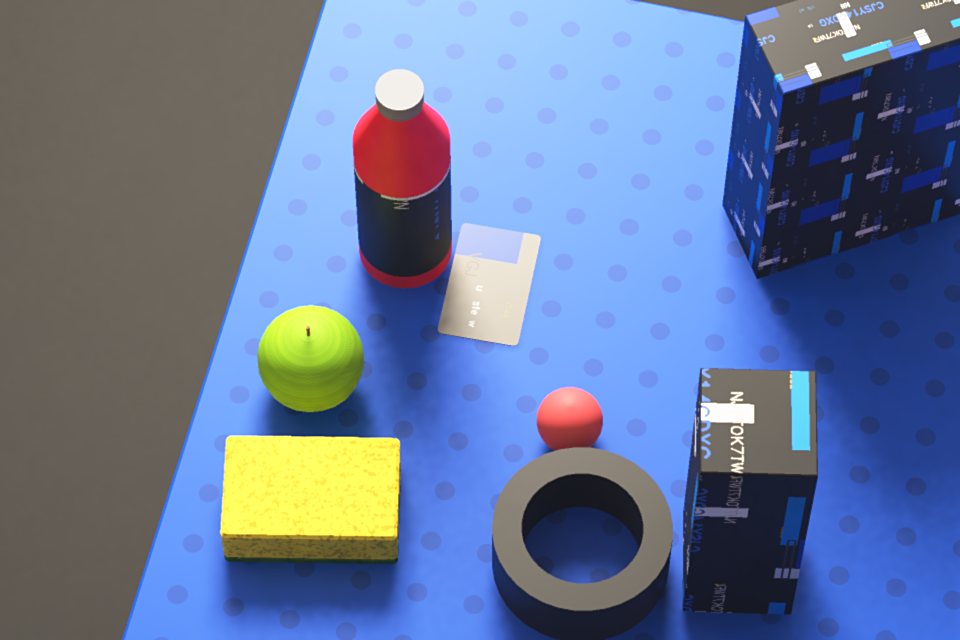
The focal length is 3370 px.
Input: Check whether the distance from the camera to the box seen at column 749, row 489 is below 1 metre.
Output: no
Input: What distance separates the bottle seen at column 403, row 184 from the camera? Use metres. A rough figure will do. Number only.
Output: 2.1
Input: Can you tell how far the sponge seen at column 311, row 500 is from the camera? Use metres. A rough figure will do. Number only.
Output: 2.1
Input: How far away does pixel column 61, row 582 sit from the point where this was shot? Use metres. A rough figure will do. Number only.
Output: 2.8
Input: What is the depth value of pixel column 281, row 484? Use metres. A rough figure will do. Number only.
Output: 2.1
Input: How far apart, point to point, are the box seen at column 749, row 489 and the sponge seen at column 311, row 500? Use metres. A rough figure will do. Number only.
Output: 0.3
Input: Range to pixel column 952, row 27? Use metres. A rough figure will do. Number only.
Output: 2.1
